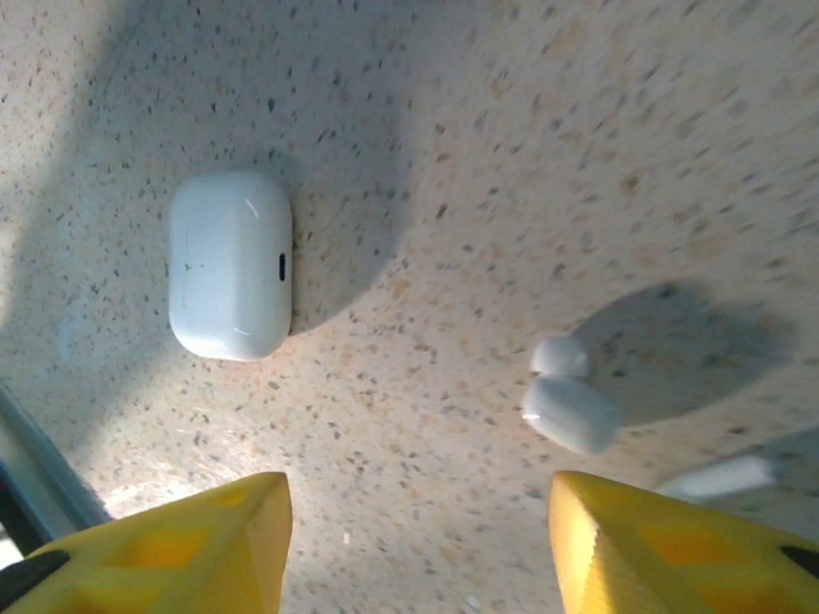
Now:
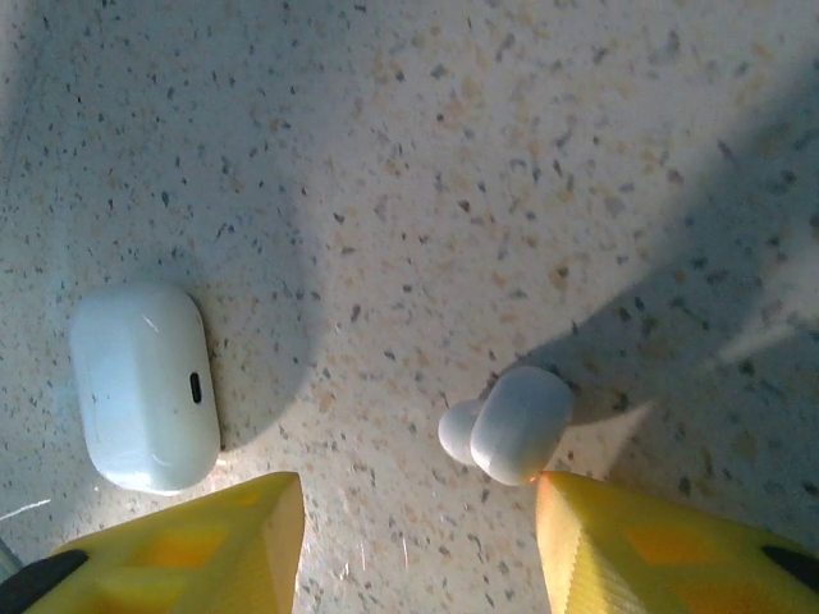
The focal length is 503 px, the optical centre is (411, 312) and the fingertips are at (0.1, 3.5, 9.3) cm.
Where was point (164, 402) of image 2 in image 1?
[254, 275]
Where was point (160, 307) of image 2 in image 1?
[261, 193]
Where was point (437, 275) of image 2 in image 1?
[521, 181]
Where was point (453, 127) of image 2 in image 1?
[556, 57]
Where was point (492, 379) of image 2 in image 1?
[557, 270]
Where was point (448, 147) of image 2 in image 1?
[549, 74]
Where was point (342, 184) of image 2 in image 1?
[447, 100]
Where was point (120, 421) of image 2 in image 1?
[210, 289]
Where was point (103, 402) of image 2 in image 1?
[195, 270]
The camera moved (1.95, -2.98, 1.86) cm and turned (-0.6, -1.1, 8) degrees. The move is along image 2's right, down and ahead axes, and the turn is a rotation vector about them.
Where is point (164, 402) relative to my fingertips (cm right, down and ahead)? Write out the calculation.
Same point in image 1: (254, 275)
Lens distortion: small
With the camera's turn undone = (254, 275) rotated by (0.6, 1.1, -8) degrees = (260, 291)
Disparity in y = 291 - 402 = -111 px
Pixels from centre = 291 - 312 = -21 px
Depth = (focal length · move down - pixels from centre · move ahead) / disparity = (503 · (-2.98) - (-21) · 1.86) / (-111) = (-1498.94 - (-39.06)) / (-111) = -1459.88 / (-111) = 13.2 cm
Right of the camera = (x - centre x) · depth / focal length = (164 - 411) · 13.2 / 503 = -6.5 cm
Down from the camera = (y - centre y) · depth / focal length = (402 - 312) · 13.2 / 503 = 2.4 cm
Offset = (right, down, depth) - fingertips = (-6.5, 2.4, 13.2) - (0.1, 3.5, 9.3) = (-6.6, -1.1, 3.9) cm
Between the fingers? no
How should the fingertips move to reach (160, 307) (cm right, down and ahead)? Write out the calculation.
Same point in image 1: (261, 193)
Lens distortion: small
With the camera's turn undone = (261, 193) rotated by (0.6, 1.1, -8) degrees = (256, 209)
Disparity in y = 209 - 307 = -98 px
Pixels from centre = 209 - 312 = -103 px
Depth = (focal length · move down - pixels from centre · move ahead) / disparity = (503 · (-2.98) - (-103) · 1.86) / (-98) = (-1498.94 - (-191.58)) / (-98) = -1307.36 / (-98) = 13.3 cm
Right of the camera = (x - centre x) · depth / focal length = (160 - 411) · 13.3 / 503 = -6.6 cm
Down from the camera = (y - centre y) · depth / focal length = (307 - 312) · 13.3 / 503 = -0.1 cm
Offset = (right, down, depth) - fingertips = (-6.6, -0.1, 13.3) - (0.1, 3.5, 9.3) = (-6.7, -3.6, 4.0) cm
Between the fingers? no
